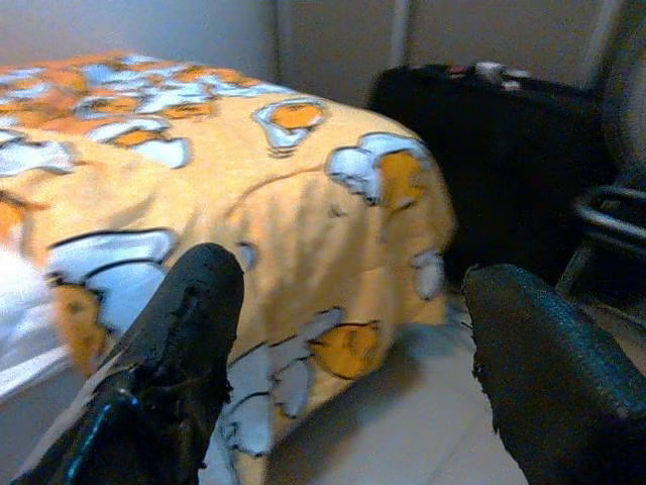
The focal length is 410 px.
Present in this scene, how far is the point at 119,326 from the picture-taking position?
41.8cm

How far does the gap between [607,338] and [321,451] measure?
2.973ft

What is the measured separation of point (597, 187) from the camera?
0.94 meters

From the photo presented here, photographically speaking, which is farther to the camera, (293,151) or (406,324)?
(406,324)

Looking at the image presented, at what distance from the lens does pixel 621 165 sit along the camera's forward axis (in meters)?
0.90

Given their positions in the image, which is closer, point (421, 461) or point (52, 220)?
point (52, 220)

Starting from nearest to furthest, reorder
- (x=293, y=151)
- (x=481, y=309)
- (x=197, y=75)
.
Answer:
1. (x=481, y=309)
2. (x=293, y=151)
3. (x=197, y=75)

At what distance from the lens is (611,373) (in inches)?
2.40

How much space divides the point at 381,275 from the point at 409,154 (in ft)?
0.78

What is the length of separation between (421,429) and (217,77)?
0.98 meters

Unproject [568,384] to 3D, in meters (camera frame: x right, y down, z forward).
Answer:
(0.039, 0.023, 0.065)

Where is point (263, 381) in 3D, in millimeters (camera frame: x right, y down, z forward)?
(-85, 205, 592)

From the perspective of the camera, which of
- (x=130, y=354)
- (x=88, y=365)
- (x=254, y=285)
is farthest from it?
(x=254, y=285)

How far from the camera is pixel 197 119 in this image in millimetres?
779

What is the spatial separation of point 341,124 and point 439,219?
0.32 meters

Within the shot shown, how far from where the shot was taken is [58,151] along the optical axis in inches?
22.95

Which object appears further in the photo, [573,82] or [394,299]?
[573,82]

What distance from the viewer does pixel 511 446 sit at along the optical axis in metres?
0.08

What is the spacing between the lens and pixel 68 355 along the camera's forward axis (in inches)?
17.10

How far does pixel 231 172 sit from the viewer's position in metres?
0.61

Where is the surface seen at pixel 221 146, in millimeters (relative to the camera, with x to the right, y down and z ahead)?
(-169, -155, 685)

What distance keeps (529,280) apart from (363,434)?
2.986 ft

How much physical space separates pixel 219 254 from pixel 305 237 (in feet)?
1.69
